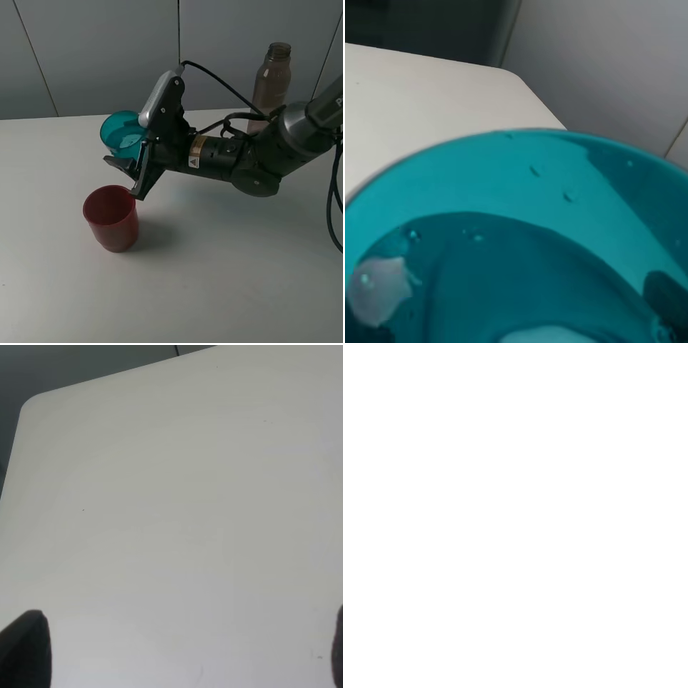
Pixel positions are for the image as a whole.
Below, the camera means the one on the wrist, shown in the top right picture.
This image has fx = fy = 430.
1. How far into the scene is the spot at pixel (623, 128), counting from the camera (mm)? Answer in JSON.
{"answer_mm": 577}
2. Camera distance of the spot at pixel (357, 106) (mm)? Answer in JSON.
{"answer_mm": 425}
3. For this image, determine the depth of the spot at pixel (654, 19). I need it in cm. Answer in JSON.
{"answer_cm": 51.7}
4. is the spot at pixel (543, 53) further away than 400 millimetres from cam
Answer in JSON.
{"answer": true}
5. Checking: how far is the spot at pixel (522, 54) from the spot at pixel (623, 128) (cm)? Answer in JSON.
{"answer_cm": 22.4}
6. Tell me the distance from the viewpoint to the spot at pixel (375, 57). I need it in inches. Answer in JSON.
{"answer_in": 20.4}
